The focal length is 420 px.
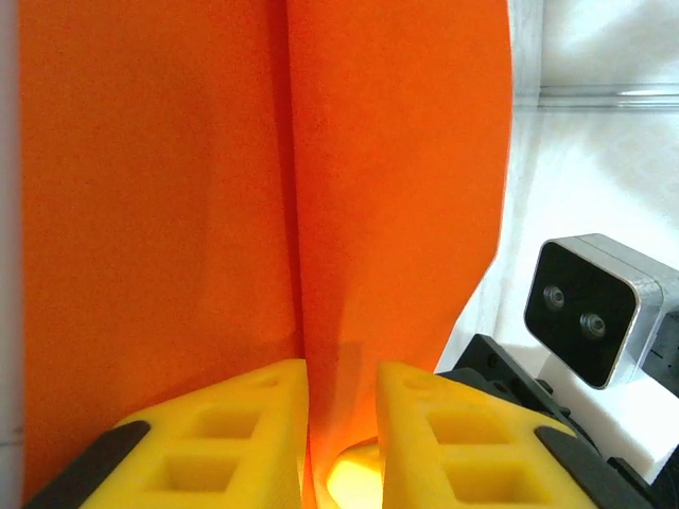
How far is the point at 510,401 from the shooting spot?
163 mm

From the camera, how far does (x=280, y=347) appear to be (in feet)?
0.312

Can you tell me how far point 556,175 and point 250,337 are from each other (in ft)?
2.534

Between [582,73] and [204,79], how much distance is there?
2.567 ft

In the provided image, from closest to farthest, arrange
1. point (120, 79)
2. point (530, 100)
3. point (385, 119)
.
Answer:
1. point (120, 79)
2. point (385, 119)
3. point (530, 100)

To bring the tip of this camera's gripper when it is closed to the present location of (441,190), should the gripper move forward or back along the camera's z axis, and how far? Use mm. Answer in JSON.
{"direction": "forward", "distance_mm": 25}

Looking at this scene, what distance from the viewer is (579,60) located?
644 millimetres

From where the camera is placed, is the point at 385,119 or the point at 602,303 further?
the point at 602,303

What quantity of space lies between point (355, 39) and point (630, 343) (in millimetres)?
124

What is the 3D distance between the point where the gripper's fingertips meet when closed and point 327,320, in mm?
16

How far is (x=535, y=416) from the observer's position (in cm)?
6.7

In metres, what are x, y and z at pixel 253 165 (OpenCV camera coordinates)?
(-0.016, -0.016, 0.078)

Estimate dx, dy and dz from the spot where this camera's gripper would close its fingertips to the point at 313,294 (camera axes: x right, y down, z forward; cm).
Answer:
(-0.7, -1.9, 0.8)

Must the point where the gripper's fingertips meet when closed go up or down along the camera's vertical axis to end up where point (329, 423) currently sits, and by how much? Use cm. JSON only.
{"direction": "down", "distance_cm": 1.9}

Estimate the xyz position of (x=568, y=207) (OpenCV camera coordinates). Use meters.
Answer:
(0.394, -0.078, 0.707)

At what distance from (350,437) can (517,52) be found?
400mm

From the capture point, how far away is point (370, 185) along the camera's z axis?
0.343 ft

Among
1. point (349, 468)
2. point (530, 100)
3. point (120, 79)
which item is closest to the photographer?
point (120, 79)

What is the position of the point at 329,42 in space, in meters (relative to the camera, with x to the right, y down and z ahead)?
(-0.002, -0.045, 0.089)

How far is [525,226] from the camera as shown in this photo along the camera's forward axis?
0.730m

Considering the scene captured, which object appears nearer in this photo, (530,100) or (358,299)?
(358,299)

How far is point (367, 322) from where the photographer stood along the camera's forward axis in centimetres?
11.3

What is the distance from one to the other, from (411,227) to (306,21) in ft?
0.191

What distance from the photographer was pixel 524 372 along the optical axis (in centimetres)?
17.7

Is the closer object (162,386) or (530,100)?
(162,386)

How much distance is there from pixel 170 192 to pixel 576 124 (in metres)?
0.832

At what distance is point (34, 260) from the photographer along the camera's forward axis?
5.2 cm
